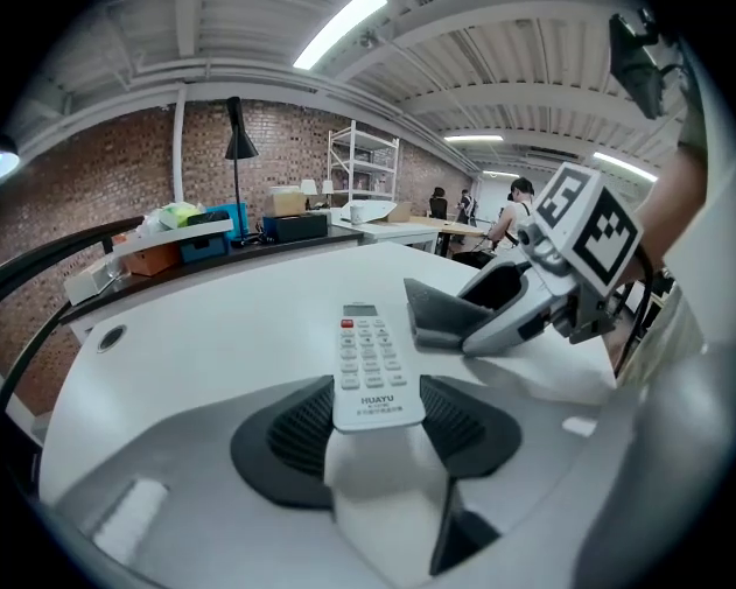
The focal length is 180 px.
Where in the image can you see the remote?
[369,364]

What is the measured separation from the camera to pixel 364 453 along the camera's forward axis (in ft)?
0.297

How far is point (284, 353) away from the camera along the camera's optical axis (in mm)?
159

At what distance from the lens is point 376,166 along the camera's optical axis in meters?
2.309

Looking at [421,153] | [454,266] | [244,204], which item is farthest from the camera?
[421,153]

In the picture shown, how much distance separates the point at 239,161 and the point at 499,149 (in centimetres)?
556.3

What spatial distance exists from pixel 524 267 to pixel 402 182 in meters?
4.226

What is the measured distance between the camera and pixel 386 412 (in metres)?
0.077

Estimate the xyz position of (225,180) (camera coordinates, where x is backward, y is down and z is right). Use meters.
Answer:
(-1.648, -1.444, -1.813)

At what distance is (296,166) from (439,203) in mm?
2466

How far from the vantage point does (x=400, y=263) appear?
1.316 feet

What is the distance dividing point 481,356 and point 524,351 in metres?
0.067

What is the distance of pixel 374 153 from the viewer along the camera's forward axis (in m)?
2.669

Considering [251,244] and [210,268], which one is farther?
[251,244]

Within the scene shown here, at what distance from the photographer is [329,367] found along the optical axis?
0.492ft

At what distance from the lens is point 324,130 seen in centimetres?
208.8

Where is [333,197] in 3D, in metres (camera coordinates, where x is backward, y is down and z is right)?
(-2.657, -1.591, -0.578)

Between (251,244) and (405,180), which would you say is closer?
(251,244)
